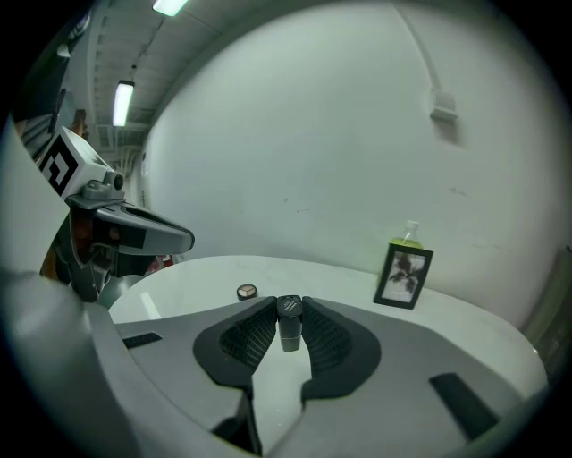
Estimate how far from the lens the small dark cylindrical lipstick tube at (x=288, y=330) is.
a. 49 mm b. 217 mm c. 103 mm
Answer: c
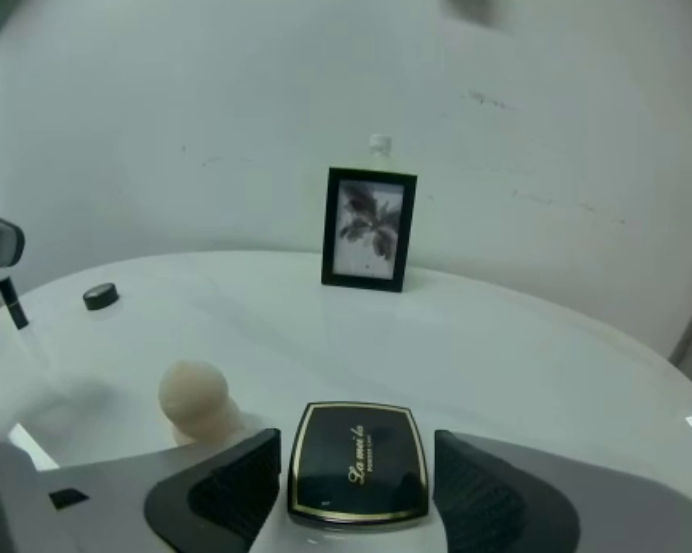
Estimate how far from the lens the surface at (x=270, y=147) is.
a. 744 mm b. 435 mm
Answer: b
